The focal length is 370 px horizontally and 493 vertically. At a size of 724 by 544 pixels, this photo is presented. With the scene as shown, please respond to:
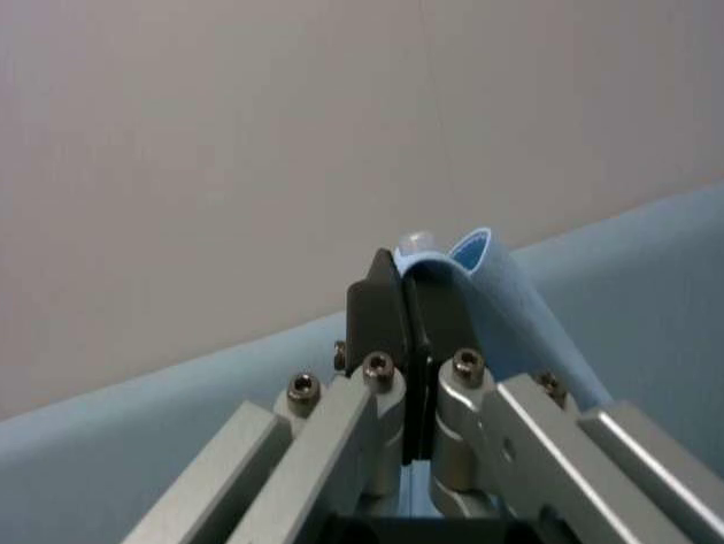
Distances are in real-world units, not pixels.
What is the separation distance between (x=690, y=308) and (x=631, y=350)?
0.10 metres

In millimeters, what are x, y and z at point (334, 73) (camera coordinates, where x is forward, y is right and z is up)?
(662, -48, 264)

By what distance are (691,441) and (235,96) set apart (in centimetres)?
89.1

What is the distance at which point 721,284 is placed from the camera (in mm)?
570

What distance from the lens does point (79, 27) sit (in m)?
0.67

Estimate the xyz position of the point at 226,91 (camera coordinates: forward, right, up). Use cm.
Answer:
(67.5, -24.6, 24.6)

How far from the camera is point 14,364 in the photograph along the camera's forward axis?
2.565 ft

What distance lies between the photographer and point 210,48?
26.13 inches

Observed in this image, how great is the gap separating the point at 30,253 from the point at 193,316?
34.1cm

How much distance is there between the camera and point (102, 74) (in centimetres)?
67.7

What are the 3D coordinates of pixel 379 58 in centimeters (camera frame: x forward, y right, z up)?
(65.5, 3.1, 28.1)

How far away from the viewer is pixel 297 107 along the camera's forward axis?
67.5 centimetres

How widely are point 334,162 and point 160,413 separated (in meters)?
0.48

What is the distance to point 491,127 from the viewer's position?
26.31 inches

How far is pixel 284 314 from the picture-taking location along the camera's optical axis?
2.446 ft

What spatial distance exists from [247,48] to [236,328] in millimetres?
398

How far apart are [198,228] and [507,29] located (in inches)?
24.59

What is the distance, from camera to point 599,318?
588mm
